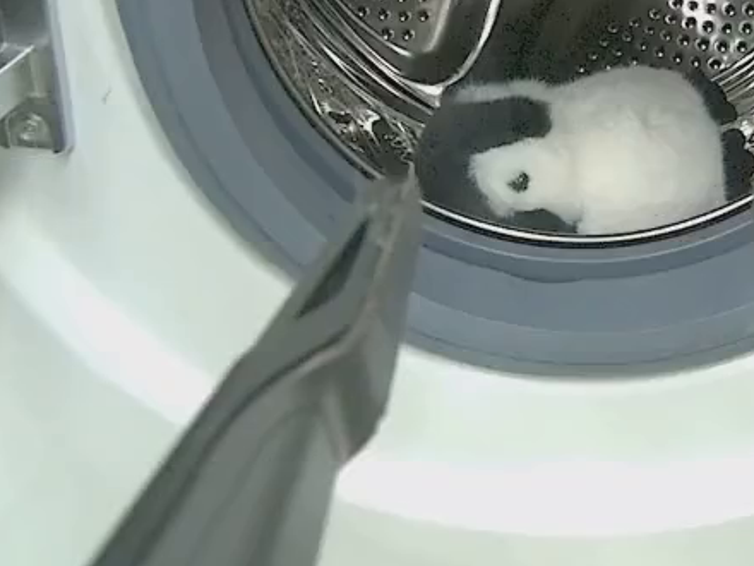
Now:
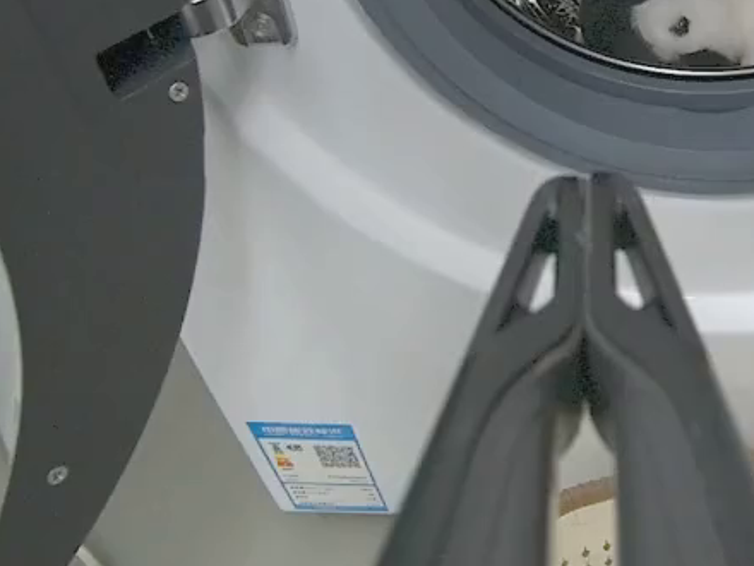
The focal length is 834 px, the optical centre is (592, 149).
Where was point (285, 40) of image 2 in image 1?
[57, 147]
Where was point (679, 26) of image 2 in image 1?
[518, 182]
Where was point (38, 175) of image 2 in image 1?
out of view
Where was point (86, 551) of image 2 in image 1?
out of view
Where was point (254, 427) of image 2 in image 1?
out of view
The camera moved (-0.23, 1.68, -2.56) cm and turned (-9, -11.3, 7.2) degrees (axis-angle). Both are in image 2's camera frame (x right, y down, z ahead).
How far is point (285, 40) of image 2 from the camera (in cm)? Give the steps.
Same point in image 1: (57, 147)
Lens distortion: small
Corrected for the turn = (57, 147) rotated by (9, 11.3, -7.2) degrees = (258, 73)
Shift in y = 73 - 40 = 33 px
Pixels from centre = 73 - 149 = -76 px
Depth = (focal length * move down - pixels from centre * move ahead) / shift = (834 * 1.68 - (-76) * (-2.56)) / 33 = (1401.12 - 194.56) / 33 = 1206.56 / 33 = 36.6 cm
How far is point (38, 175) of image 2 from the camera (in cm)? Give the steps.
Same point in image 1: out of view, so can't triangulate
Depth: about 27.8 cm
